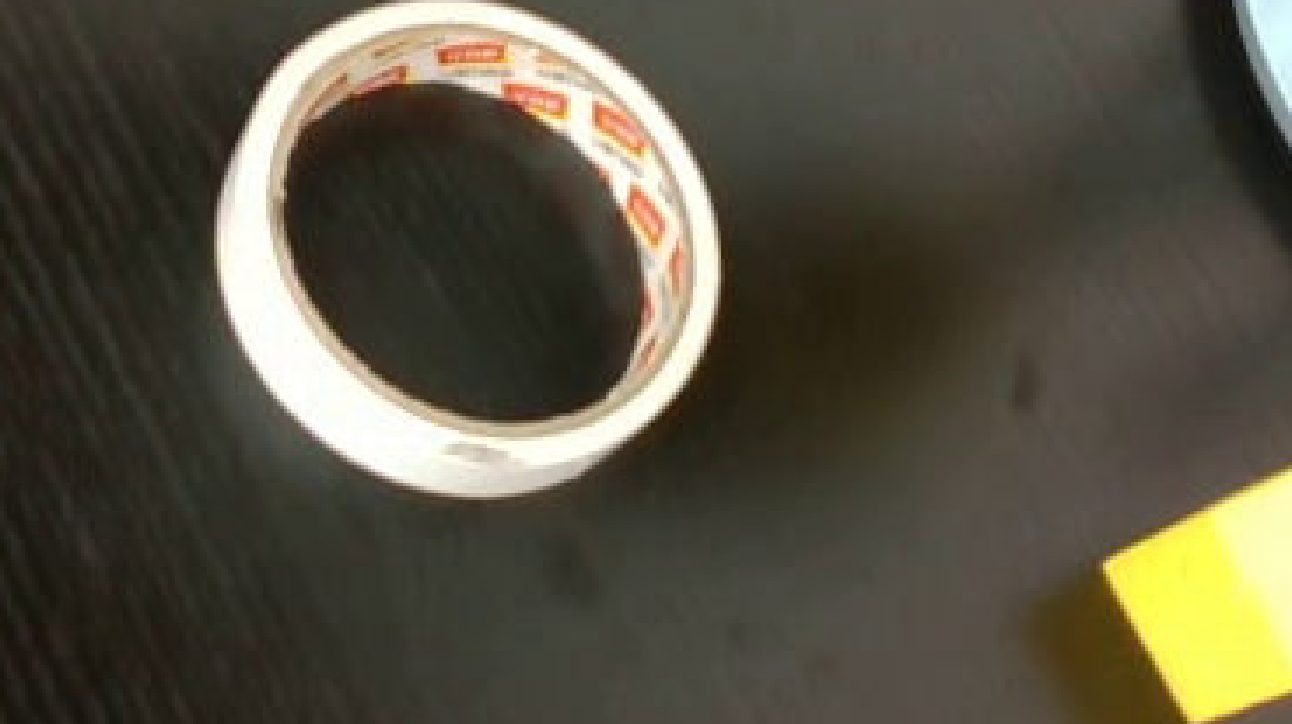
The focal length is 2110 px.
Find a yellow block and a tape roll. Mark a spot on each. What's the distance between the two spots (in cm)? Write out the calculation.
Yellow block: at (1279, 585), depth ≈ 37.5 cm
Tape roll: at (502, 54), depth ≈ 38.4 cm
Gap in the image plane ≈ 16.7 cm
Depth gap = 38.4 - 37.5 = 0.9 cm
Straight-line distance = √(gap in the image plane² + depth gap²) = √(16.7² + 0.9²) = 16.7 cm
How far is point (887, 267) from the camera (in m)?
0.411
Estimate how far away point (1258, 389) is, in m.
0.435
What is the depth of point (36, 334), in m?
0.346
